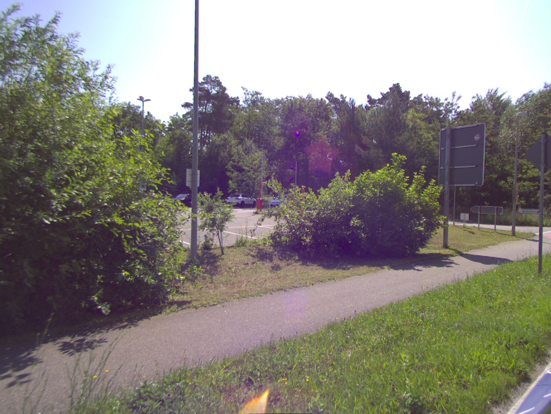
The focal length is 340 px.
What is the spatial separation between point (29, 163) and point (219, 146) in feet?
144

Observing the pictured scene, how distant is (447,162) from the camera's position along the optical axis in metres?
13.3

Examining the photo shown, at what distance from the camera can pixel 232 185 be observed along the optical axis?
144 ft

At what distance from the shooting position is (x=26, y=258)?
4.33 meters

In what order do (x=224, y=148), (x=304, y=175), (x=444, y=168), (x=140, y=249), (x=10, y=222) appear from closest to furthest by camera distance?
(x=10, y=222) < (x=140, y=249) < (x=444, y=168) < (x=304, y=175) < (x=224, y=148)

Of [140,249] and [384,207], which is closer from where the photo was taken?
[140,249]

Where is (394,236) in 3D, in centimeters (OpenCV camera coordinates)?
(383, 90, 1092)

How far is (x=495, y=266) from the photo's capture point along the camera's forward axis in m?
8.95

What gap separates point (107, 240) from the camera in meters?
5.51

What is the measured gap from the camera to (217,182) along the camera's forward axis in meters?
46.1

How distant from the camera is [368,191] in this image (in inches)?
419

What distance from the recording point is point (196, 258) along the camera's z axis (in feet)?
27.4

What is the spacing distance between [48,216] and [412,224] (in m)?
9.29

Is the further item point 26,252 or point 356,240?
point 356,240

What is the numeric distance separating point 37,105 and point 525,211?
31.7 m

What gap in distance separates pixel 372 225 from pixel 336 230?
117 cm

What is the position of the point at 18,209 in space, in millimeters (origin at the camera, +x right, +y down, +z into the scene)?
(-3175, 29, 4317)

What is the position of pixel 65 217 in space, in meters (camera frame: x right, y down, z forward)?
(-2.64, 0.12, 4.38)

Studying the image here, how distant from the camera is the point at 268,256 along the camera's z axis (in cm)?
949

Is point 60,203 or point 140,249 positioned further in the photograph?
point 140,249

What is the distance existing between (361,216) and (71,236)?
8230mm

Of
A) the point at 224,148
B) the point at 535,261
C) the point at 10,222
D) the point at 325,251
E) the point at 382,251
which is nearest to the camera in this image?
the point at 10,222

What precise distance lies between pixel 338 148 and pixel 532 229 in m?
22.0
